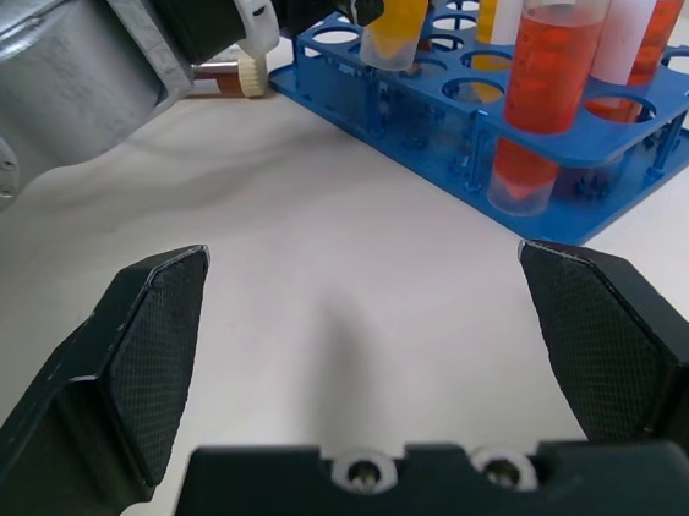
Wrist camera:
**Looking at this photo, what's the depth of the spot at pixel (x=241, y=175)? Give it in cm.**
about 25.4 cm

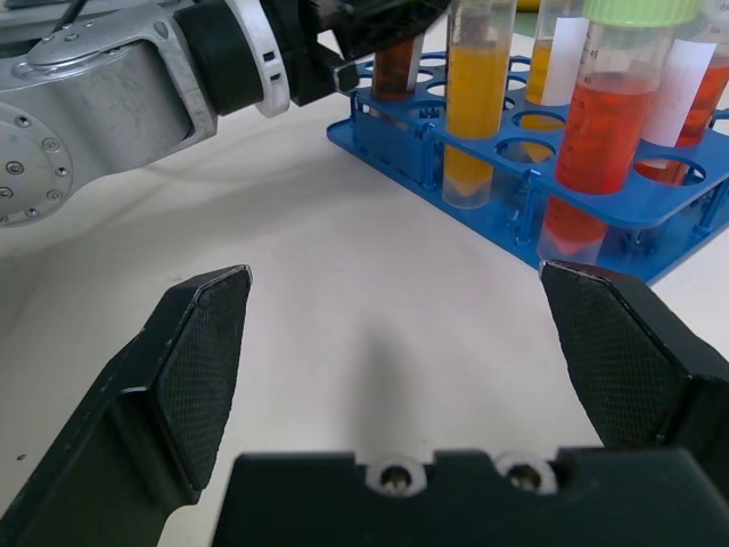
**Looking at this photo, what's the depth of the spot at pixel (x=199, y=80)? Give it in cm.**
about 18.4 cm

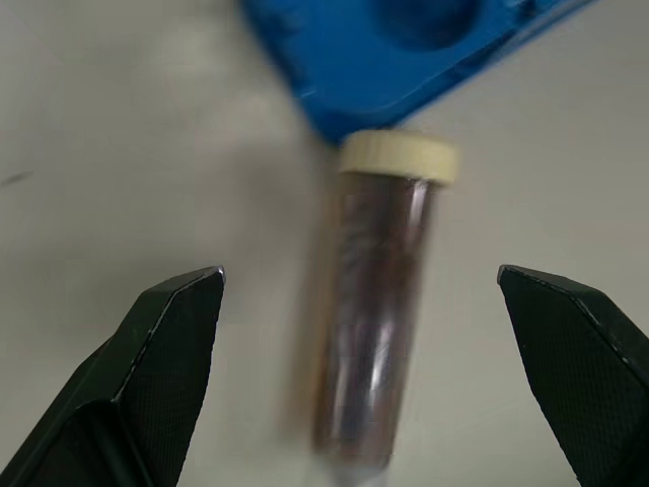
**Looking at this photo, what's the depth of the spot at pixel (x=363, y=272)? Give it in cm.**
about 12.8 cm

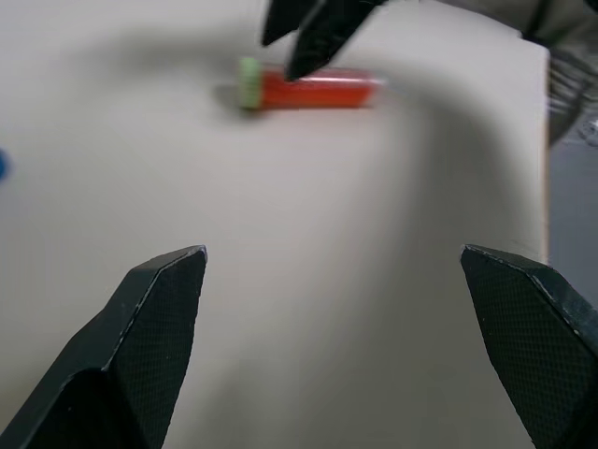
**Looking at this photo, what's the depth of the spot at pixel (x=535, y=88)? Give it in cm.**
about 39.8 cm

